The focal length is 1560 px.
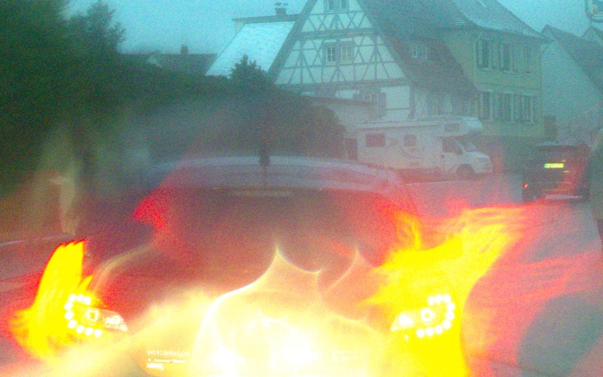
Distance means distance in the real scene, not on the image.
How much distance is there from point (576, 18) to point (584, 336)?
248 centimetres

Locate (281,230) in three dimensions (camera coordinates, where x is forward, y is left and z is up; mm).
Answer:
(5581, 72, -150)

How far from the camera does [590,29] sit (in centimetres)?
1228

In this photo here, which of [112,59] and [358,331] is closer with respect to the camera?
[358,331]

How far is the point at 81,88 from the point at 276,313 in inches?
962

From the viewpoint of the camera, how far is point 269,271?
5.59 m

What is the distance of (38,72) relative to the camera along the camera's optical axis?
29074mm

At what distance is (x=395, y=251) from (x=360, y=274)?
15 cm

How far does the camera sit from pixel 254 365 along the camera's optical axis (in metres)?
5.53

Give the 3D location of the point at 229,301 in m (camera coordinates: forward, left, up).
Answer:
(5.56, 0.25, -0.40)

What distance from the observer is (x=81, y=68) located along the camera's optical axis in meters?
29.6

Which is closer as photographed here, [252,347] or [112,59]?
[252,347]

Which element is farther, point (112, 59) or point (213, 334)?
point (112, 59)

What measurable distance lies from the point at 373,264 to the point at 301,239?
11.0 inches

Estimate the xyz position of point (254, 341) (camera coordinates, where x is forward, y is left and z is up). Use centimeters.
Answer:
(552, 16, -54)

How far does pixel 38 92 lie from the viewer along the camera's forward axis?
28995mm

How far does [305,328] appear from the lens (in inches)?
219

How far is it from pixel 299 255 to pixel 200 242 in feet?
1.19

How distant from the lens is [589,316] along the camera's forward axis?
44.7ft

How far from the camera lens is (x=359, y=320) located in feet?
18.2

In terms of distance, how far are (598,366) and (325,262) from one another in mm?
5443
